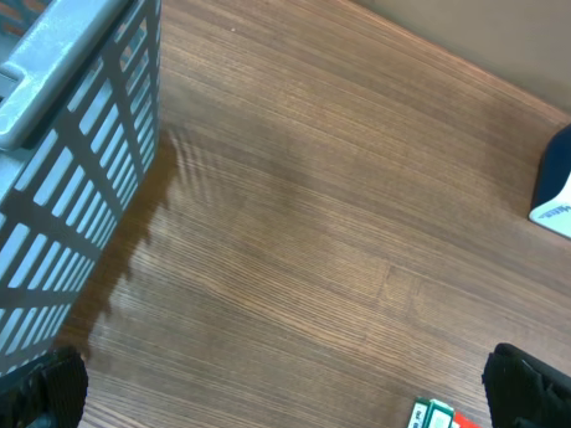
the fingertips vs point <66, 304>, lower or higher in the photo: Lower
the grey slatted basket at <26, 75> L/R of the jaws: Left
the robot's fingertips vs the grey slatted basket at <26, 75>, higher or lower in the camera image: Lower
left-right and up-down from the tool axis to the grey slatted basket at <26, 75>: 7 cm to the left, then 6 cm up
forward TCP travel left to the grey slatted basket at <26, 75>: 4 cm
